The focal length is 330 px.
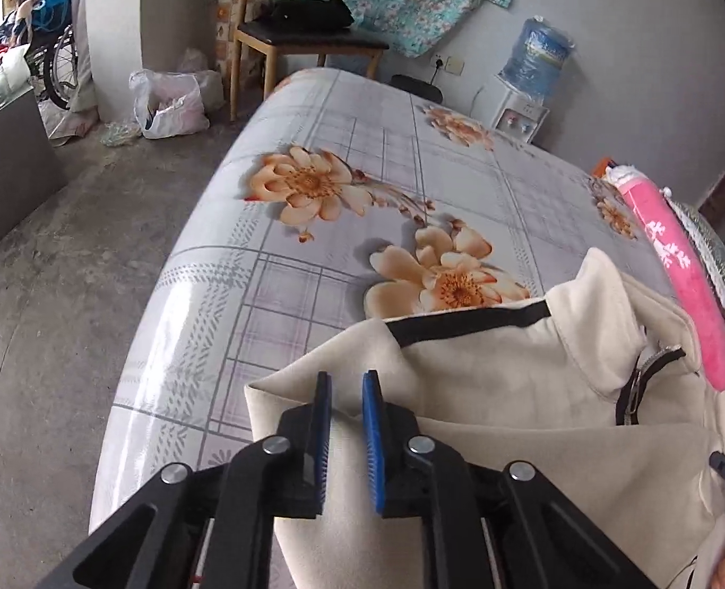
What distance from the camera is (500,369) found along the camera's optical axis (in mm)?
164

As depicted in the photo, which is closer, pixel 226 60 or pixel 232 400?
pixel 232 400

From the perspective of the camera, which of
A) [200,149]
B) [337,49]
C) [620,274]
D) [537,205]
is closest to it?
[620,274]

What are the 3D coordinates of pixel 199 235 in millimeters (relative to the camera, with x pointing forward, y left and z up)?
(174, 96, 35)

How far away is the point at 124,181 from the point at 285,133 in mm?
881

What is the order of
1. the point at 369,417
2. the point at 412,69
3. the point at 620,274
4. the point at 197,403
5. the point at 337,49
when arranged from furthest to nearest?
1. the point at 412,69
2. the point at 337,49
3. the point at 620,274
4. the point at 197,403
5. the point at 369,417

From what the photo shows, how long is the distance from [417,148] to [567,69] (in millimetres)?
1684

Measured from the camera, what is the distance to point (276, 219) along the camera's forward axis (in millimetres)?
184

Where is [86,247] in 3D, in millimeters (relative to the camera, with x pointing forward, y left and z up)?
(625, 721, 134)

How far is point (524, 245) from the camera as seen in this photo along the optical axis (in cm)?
24.7

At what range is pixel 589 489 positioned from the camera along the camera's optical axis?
123 millimetres

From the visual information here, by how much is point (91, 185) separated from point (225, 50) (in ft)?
2.659

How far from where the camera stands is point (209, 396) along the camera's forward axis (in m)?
0.122

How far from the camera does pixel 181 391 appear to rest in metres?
0.120

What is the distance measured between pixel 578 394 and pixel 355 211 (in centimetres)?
19.1

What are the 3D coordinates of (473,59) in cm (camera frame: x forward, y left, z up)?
(123.1, -56.2, 115.2)

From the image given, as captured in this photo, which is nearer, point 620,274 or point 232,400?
point 232,400

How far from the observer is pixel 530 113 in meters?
1.215

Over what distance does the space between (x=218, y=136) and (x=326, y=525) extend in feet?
3.944

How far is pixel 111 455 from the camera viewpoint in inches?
4.00

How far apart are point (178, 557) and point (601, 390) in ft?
0.781

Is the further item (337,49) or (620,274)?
(337,49)

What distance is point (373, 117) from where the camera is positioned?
29.7 centimetres
